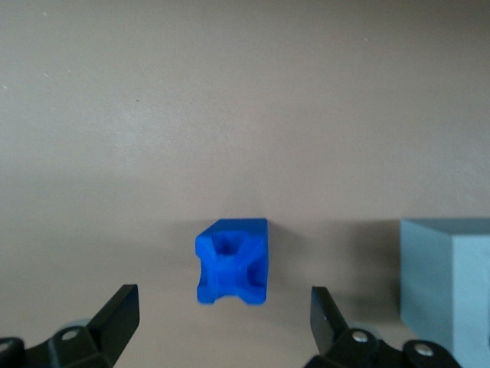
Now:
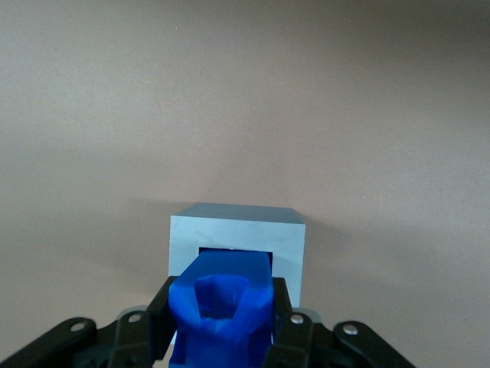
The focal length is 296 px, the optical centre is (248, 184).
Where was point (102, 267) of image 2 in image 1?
[302, 293]
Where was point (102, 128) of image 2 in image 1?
[294, 148]
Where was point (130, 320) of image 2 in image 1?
on the gripper
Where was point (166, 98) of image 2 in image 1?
[361, 111]
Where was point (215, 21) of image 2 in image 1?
[406, 28]
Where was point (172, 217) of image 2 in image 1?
[457, 234]
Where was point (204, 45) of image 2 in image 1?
[396, 54]
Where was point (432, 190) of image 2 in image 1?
out of view
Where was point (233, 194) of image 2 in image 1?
[439, 205]
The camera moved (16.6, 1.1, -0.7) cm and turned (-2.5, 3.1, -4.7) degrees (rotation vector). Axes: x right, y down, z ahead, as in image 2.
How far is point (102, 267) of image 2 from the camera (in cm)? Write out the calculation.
Same point in image 1: (302, 293)
Lens distortion: small
Corrected for the turn = (302, 293) rotated by (2.5, -3.1, 4.7) degrees = (277, 281)
Disparity in x = 277 - 102 = 175 px
Pixels from centre = 277 - 248 = 29 px
Depth = (focal length · move right - pixels from centre · move ahead) / disparity = (296 · 16.6 - 29 · (-0.7)) / 175 = (4913.6 - (-20.3)) / 175 = 4933.9 / 175 = 28.2 cm
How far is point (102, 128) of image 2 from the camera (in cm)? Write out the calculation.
Same point in image 1: (294, 148)
Lens distortion: small
Corrected for the turn = (294, 148) rotated by (2.5, -3.1, 4.7) degrees = (281, 138)
Disparity in x = 281 - 102 = 179 px
Pixels from centre = 281 - 248 = 33 px
Depth = (focal length · move right - pixels from centre · move ahead) / disparity = (296 · 16.6 - 33 · (-0.7)) / 179 = (4913.6 - (-23.1)) / 179 = 4936.7 / 179 = 27.6 cm
